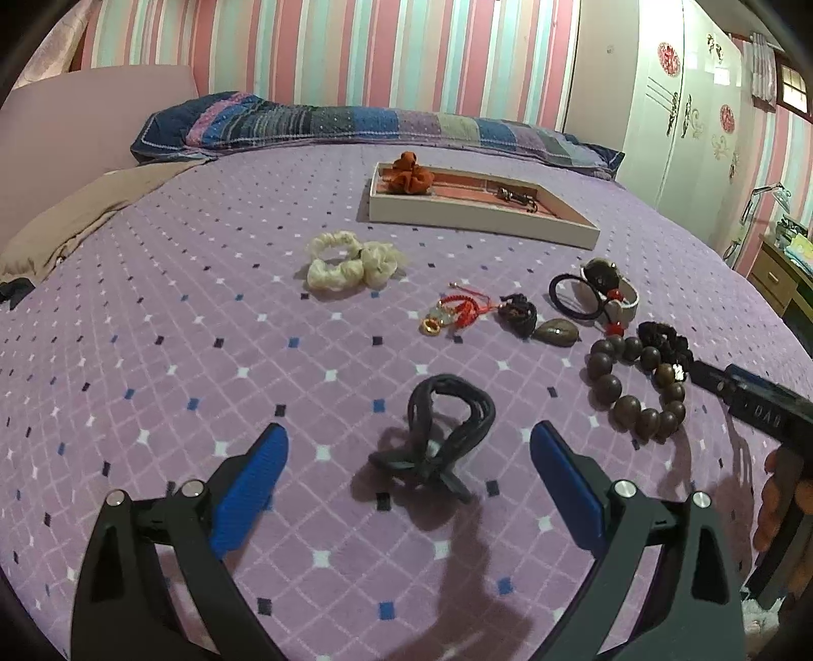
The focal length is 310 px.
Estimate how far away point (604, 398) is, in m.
0.17
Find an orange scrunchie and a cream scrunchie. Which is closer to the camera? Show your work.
Orange scrunchie: at (413, 180), depth ≈ 45.0 cm
Cream scrunchie: at (371, 262), depth ≈ 22.9 cm
Depths: 22.9 < 45.0
Closer: cream scrunchie
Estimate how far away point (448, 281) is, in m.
0.26
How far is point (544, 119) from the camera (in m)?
1.48
